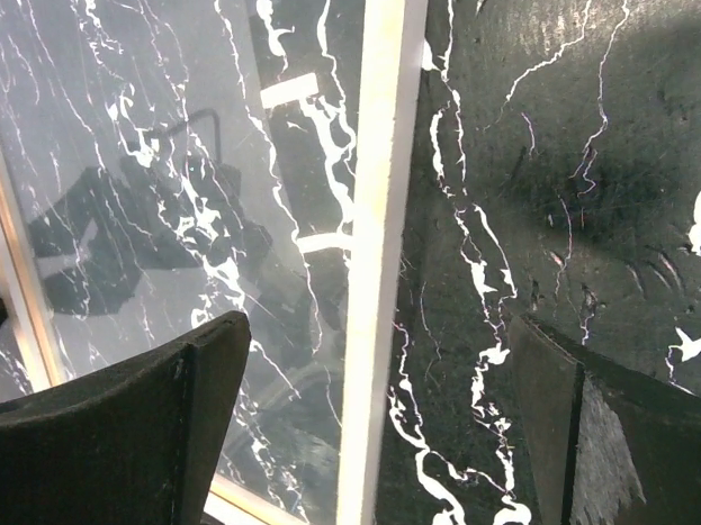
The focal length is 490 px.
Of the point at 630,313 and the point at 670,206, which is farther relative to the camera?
the point at 630,313

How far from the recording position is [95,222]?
1.137ft

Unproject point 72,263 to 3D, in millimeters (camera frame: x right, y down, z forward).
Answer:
(-204, 1, 382)

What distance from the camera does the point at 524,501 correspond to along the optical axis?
24.4cm

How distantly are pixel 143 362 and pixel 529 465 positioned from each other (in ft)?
0.662

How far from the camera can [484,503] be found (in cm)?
25.9

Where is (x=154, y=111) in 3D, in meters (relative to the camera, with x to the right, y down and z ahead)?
(-0.106, -0.082, 0.277)

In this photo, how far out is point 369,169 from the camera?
210mm

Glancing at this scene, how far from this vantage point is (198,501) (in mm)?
116

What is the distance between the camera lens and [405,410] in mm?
264

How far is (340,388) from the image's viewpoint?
0.932 feet

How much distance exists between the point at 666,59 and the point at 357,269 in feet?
0.484

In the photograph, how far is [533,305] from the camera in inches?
7.96

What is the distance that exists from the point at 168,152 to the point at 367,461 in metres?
0.209

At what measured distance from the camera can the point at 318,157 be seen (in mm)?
232

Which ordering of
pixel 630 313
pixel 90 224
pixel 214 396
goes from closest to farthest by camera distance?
1. pixel 214 396
2. pixel 630 313
3. pixel 90 224

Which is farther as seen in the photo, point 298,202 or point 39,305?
point 39,305

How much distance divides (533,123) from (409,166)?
5.5 cm

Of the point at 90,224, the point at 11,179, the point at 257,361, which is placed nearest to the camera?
the point at 257,361

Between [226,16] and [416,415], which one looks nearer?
[226,16]

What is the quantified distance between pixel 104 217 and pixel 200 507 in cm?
26.9

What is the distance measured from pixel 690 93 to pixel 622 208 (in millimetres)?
43

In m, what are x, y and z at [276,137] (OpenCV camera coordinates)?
(-0.035, -0.060, 0.240)
